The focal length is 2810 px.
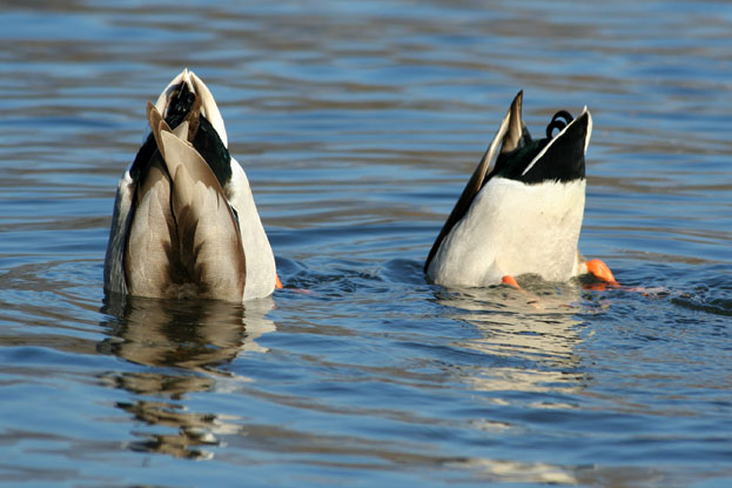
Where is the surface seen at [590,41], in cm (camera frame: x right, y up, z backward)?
(242, 218, -3024)

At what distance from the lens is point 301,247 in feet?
57.0

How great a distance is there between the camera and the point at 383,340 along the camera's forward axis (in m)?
13.0

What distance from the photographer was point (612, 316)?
45.7ft

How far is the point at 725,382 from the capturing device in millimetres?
11502

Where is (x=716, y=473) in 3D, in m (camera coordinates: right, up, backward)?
(1.22, -0.80, -9.79)

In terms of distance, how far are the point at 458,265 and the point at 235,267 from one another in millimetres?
1555

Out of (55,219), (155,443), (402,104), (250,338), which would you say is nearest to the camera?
(155,443)

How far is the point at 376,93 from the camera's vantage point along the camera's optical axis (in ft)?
86.0

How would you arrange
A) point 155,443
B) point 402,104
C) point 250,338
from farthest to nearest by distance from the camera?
point 402,104
point 250,338
point 155,443

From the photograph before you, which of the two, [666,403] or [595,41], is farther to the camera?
[595,41]

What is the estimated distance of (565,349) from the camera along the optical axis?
41.3 feet

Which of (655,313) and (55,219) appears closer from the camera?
(655,313)

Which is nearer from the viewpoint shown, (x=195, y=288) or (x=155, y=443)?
(x=155, y=443)

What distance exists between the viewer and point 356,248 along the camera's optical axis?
1728cm

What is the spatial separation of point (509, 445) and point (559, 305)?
14.0 feet

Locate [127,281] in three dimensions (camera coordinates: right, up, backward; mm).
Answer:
(-1210, -191, -14245)

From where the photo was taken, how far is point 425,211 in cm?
1934

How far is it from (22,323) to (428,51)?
646 inches

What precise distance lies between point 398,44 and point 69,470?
67.4 feet

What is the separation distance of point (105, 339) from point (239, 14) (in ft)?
65.6

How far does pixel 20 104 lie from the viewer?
24.9 metres

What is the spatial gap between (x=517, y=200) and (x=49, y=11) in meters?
18.4
